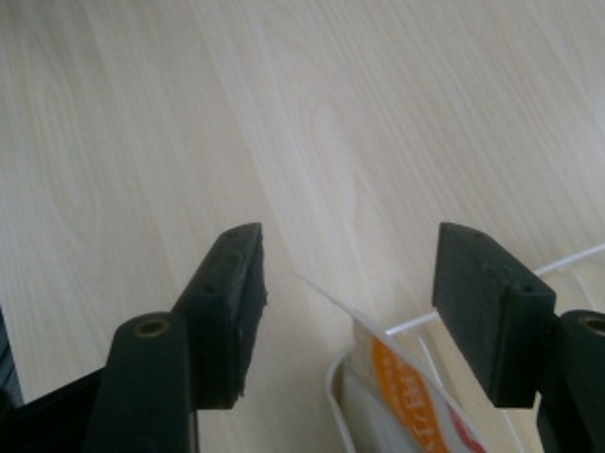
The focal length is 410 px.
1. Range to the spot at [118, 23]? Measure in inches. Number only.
13.2
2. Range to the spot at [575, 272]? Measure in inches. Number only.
9.9
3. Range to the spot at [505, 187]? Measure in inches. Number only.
12.7
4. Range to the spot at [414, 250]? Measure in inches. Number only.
12.0
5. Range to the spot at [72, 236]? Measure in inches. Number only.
11.4
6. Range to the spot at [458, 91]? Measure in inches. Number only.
13.5
